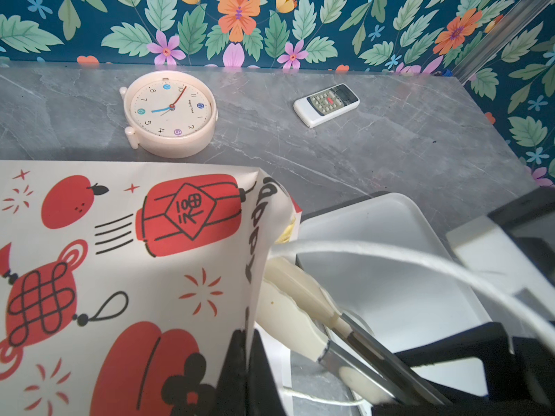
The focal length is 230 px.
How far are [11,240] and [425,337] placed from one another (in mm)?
446

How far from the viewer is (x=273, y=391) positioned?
2.51 inches

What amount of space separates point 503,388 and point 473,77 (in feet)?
2.420

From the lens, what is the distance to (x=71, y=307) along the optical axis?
0.151 meters

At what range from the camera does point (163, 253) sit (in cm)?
17.4

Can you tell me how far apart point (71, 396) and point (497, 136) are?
77.9 cm

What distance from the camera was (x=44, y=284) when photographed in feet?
0.511

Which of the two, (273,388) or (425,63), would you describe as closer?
(273,388)

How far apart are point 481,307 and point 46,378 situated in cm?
47.7

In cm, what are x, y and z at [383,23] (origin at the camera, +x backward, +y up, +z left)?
(-48.9, 33.8, -20.3)

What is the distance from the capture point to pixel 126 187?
20.3 centimetres

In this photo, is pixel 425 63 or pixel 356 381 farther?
pixel 425 63

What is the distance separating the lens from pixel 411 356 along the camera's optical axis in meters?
0.177

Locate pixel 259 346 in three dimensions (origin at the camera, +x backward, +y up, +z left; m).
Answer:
(-0.080, -0.045, 0.007)

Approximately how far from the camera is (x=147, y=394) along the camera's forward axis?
0.130 m

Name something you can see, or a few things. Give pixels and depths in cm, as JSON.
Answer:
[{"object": "clock", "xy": [169, 112], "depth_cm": 31.0}, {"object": "remote", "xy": [326, 104], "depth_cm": 43.0}]

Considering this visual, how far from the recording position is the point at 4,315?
0.144 meters

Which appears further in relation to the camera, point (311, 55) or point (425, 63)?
point (425, 63)
